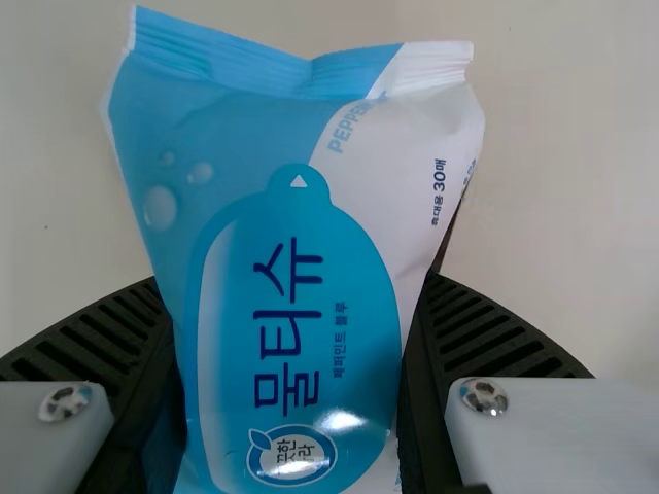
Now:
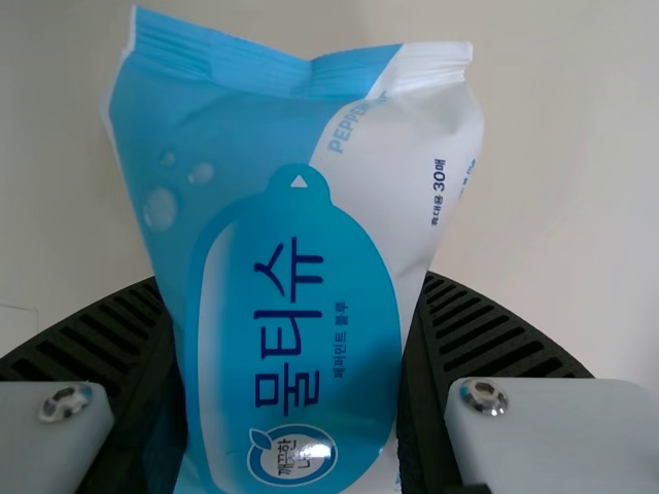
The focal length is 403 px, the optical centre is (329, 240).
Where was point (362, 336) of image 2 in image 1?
moved
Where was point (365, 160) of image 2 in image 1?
moved
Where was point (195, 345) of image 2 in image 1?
moved
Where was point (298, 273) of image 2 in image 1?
moved
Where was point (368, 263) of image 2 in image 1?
moved
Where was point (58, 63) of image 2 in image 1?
out of view
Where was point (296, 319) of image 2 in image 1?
moved
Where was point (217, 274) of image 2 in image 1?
moved
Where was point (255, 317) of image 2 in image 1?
moved
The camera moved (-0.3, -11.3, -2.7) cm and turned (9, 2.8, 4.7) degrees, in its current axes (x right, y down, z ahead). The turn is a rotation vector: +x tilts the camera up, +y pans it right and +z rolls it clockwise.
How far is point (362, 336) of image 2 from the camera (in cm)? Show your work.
Same point in image 1: it moved, so can't triangulate
Estimated depth ≈ 8.6 cm
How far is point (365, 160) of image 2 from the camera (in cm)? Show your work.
Same point in image 1: it moved, so can't triangulate
Estimated depth ≈ 8.0 cm
